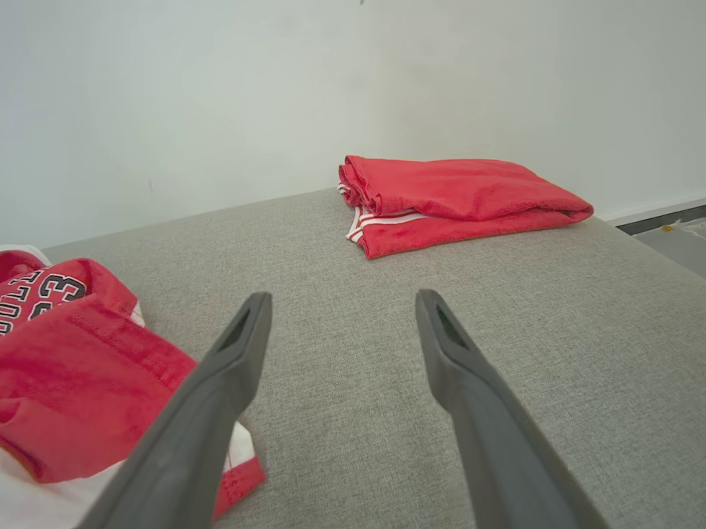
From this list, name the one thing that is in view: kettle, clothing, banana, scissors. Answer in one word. Clothing
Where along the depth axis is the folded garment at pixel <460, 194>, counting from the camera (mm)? It's roughly 329 mm from the lens.
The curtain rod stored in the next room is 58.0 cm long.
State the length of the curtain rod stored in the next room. 58.0 cm
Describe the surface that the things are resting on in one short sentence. They are resting on a flat grey surface with a fabric-like texture.
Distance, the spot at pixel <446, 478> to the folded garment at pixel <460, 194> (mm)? About 244 mm.
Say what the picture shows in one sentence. Two dark gripper fingers reach over a grey surface with a folded red fabric item with white stripes near the back and a crumpled red and white garment with lettering on the left, against a pale wall.
